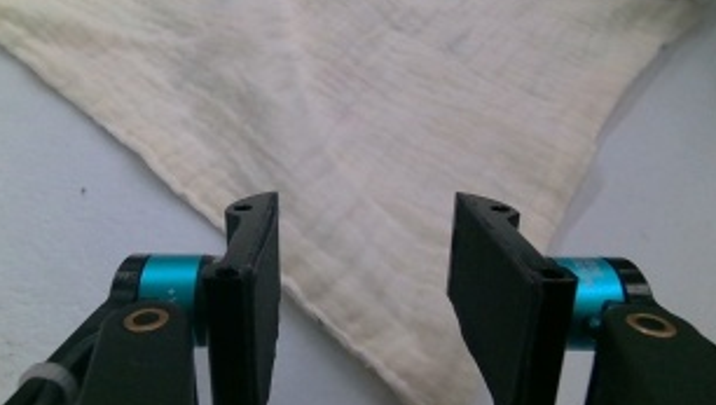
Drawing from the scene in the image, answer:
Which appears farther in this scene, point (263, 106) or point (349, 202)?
point (263, 106)

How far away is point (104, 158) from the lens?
172 mm

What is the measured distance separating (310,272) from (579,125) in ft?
0.455

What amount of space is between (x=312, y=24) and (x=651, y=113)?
15.9 cm

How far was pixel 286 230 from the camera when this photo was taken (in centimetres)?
16.4

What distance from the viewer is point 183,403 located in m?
0.053

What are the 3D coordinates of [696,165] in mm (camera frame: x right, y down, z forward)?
(138, -15, 218)

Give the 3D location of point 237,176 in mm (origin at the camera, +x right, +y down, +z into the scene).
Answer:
(-42, -9, 175)

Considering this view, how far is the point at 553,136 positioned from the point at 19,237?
7.85 inches

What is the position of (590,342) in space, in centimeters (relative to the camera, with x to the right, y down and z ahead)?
(3.5, 2.1, 7.8)

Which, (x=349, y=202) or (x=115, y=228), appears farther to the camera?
(x=349, y=202)

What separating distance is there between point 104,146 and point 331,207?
0.278 feet

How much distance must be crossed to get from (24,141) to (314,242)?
111 mm

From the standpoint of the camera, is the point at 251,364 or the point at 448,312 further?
the point at 448,312

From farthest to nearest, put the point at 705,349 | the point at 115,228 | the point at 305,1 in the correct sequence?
the point at 305,1
the point at 115,228
the point at 705,349

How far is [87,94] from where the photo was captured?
7.49 inches

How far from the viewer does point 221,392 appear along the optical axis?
0.074 metres

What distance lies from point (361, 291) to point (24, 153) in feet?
0.414

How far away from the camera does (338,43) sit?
0.773 feet

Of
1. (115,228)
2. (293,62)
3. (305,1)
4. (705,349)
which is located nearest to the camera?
(705,349)

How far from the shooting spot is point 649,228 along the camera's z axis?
191 millimetres

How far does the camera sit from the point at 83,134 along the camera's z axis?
0.177 meters

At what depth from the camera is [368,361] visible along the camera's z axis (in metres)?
0.140
